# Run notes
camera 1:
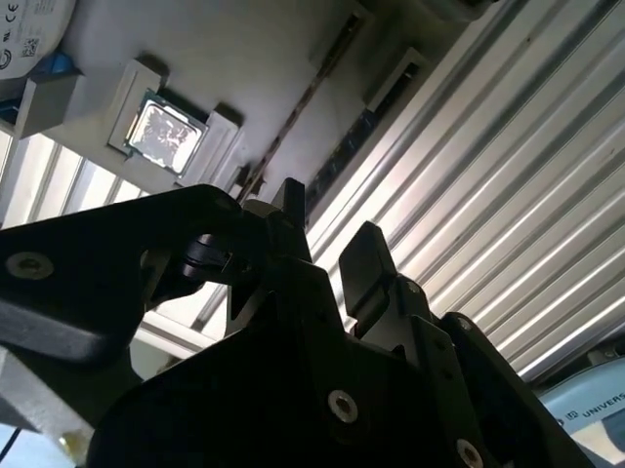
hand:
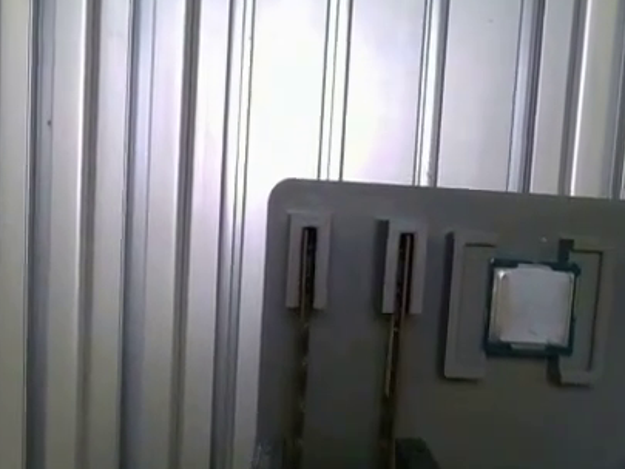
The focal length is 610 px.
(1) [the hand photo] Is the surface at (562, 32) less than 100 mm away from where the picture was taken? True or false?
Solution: False.
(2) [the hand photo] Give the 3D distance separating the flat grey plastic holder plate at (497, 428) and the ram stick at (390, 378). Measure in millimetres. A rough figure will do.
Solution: Roughly 50 mm.
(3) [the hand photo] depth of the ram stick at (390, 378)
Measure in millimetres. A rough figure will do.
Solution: Roughly 242 mm.
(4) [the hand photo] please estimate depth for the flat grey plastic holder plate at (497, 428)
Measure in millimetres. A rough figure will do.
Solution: Roughly 246 mm.
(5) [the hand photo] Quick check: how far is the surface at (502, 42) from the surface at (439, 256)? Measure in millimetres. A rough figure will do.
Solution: Roughly 91 mm.
